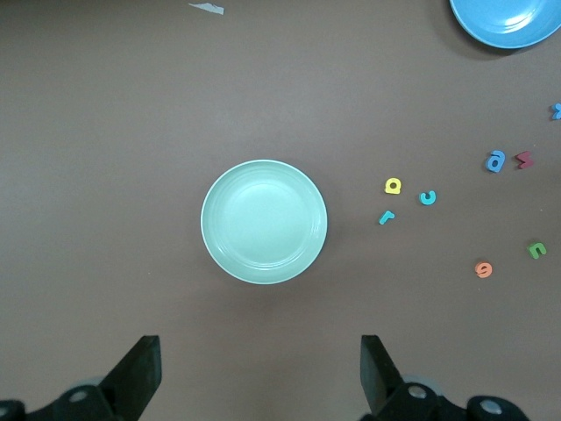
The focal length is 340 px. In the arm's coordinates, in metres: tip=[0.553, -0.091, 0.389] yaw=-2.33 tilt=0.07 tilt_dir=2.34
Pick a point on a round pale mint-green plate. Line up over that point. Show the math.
Round pale mint-green plate: at (264, 215)
Going straight down, the gripper lands at: (277, 215)
Gap right in the picture ≈ -0.022 m
Gap up in the picture ≈ 0.000 m
Picture right, in the arm's axes = (cos(yaw), sin(yaw)) = (cos(-2.33), sin(-2.33)) = (-0.688, -0.725)
Picture up, in the arm's axes = (-sin(yaw), cos(yaw)) = (0.725, -0.688)
Move = gap right × picture right + gap up × picture up = -0.022 × (-0.688, -0.725) + 0.000 × (0.725, -0.688) = (0.015, 0.016) m
New position = tip + move = (0.553, -0.091) + (0.015, 0.016) = (0.568, -0.075) m
Length of the move = √(0.015² + 0.016²) = 0.022 m
Lined up before moving (within 0.02 m)? 0.022 ≥ 0.02, so no
